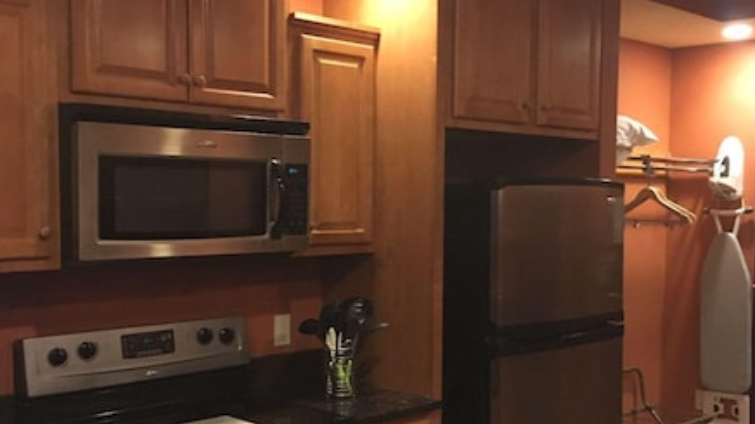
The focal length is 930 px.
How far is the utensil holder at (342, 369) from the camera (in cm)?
312.5
